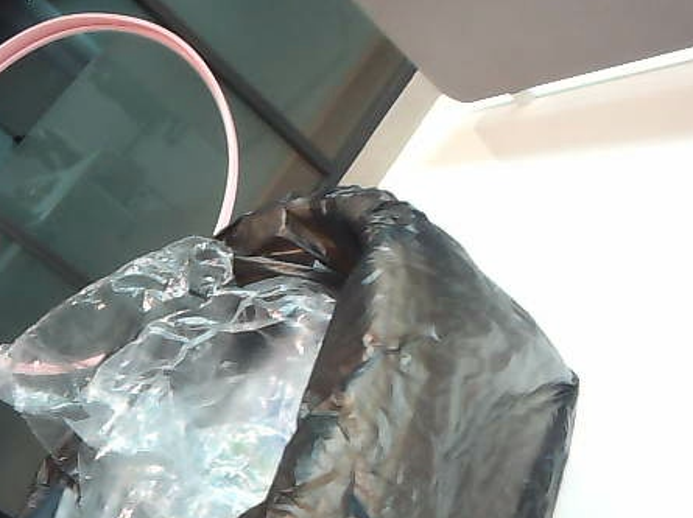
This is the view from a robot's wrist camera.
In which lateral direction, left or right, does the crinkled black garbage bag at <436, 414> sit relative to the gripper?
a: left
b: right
b: right

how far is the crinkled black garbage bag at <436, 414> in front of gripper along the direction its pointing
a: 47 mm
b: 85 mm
b: 85 mm

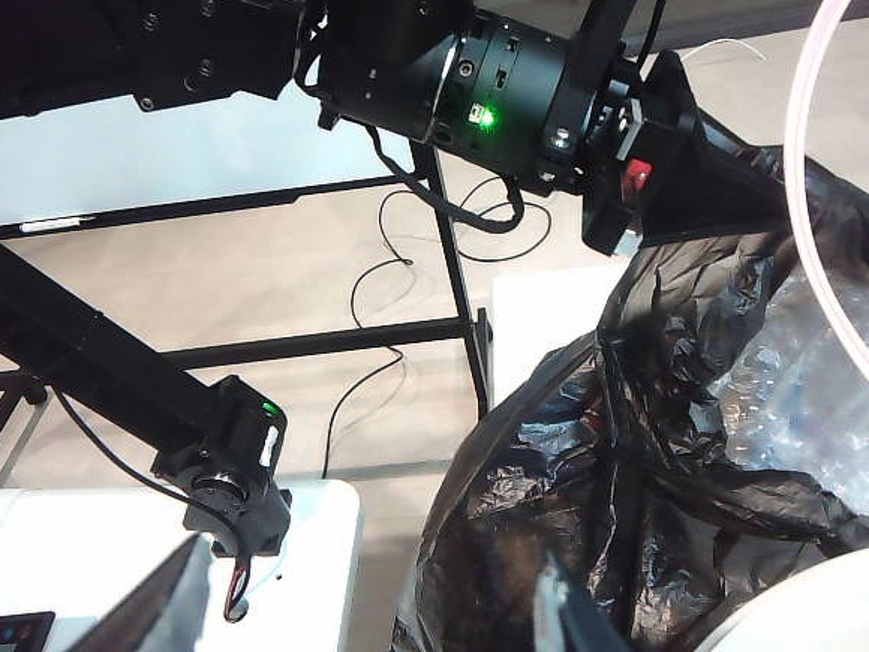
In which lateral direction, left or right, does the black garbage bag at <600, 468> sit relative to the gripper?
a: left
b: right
b: right

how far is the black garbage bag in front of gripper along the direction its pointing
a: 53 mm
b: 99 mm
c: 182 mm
c: 182 mm

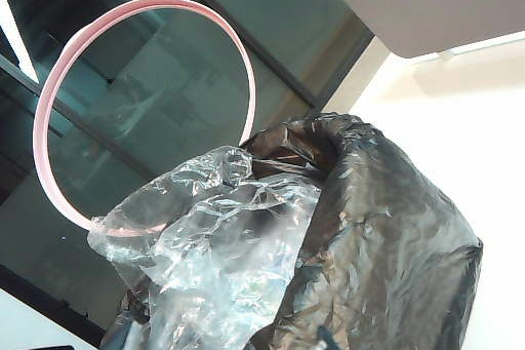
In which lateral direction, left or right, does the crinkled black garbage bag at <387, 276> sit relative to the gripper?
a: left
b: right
b: right

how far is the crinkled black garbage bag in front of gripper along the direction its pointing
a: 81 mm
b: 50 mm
a: 81 mm

